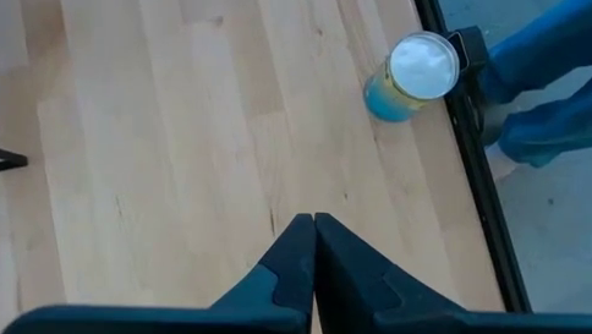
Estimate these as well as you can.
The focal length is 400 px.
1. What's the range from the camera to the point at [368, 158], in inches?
~18.3 inches.
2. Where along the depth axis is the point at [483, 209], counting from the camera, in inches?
~18.4 inches.
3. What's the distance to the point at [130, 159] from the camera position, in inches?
~17.4 inches.
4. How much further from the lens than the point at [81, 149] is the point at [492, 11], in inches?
~36.2 inches.
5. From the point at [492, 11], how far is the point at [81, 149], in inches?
~54.6 inches.
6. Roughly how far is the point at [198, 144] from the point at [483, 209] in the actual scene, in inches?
~13.2 inches.
